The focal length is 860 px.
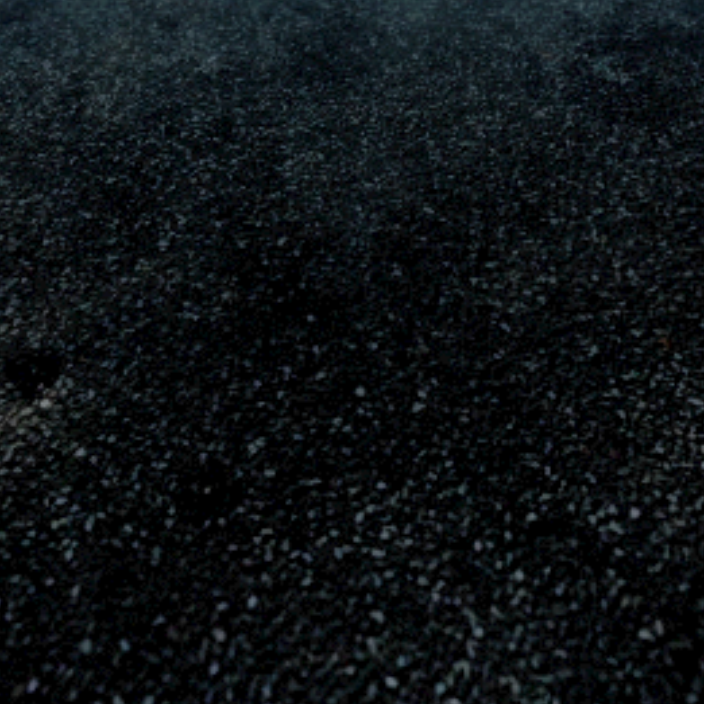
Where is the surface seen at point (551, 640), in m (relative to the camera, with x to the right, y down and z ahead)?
(0.17, 0.23, 0.76)

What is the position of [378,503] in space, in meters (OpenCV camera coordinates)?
(0.03, 0.14, 0.87)

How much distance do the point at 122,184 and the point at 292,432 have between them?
0.59 metres

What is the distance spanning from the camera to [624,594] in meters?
0.78

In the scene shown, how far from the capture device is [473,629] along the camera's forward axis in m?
0.77

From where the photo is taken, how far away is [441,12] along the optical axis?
1832mm

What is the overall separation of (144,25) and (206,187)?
2.41ft

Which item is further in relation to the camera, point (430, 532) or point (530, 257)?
point (530, 257)

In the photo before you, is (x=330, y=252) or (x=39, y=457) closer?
(x=39, y=457)

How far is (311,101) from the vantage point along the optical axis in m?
1.52

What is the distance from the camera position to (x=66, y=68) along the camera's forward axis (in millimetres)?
1662

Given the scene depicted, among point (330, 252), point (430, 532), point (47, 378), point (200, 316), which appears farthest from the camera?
point (330, 252)

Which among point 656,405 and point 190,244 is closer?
point 656,405

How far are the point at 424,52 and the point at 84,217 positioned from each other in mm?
781

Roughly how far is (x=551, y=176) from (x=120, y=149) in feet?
2.30

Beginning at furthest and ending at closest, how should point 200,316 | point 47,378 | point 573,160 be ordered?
point 573,160
point 200,316
point 47,378

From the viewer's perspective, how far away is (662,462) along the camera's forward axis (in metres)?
0.88

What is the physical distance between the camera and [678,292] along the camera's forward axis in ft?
3.51

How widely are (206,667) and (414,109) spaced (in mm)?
1008

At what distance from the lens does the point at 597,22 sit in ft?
5.76

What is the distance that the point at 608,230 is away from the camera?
1.18 meters

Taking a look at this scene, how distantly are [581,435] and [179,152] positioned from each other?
82 cm

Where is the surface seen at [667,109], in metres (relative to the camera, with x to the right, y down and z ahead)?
(0.56, -0.43, 1.44)
